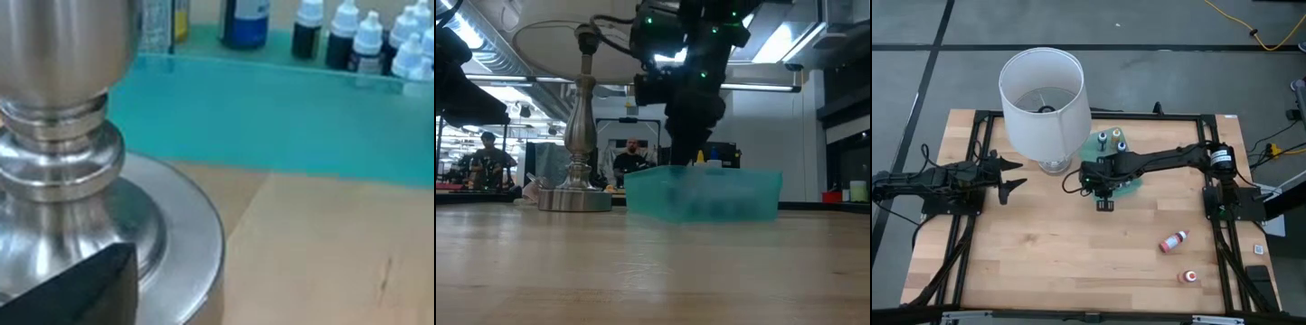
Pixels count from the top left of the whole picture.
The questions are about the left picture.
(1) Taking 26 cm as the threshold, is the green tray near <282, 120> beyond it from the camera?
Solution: Yes.
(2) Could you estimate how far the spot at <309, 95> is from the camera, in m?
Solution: That's 0.325 m.
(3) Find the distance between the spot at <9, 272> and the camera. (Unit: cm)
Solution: Looks like 23.6 cm.
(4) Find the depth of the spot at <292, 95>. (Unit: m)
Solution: Looks like 0.326 m.
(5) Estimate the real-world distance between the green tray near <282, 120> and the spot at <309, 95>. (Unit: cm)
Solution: Estimated: 2.1 cm.
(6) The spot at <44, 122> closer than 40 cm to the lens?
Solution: Yes.
